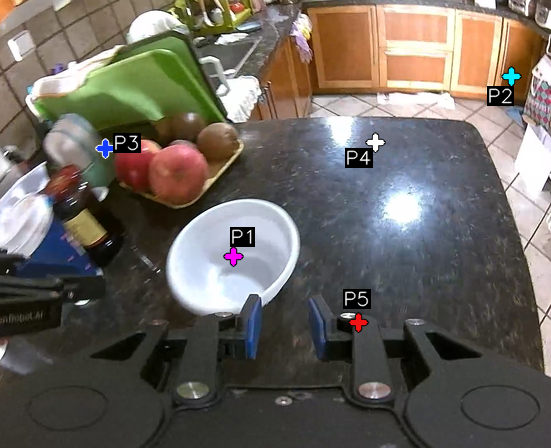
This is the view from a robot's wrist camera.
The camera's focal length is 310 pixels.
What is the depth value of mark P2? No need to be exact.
about 179 cm
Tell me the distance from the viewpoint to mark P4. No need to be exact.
about 44 cm
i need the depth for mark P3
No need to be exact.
about 50 cm
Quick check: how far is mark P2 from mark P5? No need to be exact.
about 286 cm
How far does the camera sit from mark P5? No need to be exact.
about 9 cm
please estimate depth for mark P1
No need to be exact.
about 35 cm
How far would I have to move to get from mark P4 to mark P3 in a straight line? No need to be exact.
about 47 cm
